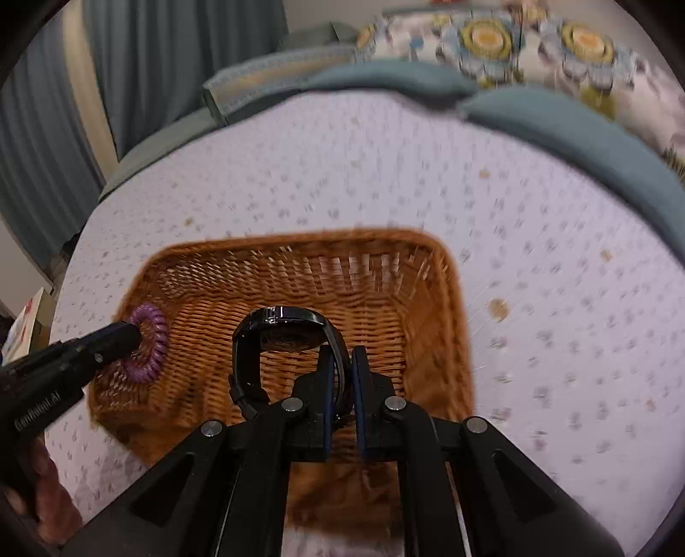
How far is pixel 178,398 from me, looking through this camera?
179 millimetres

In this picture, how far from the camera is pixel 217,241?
224 millimetres

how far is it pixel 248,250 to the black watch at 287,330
115 millimetres

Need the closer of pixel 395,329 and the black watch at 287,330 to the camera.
the black watch at 287,330

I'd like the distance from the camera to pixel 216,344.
212 millimetres

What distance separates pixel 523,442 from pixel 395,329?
137 millimetres

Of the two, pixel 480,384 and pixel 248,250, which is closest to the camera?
pixel 480,384

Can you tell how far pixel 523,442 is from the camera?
128 millimetres

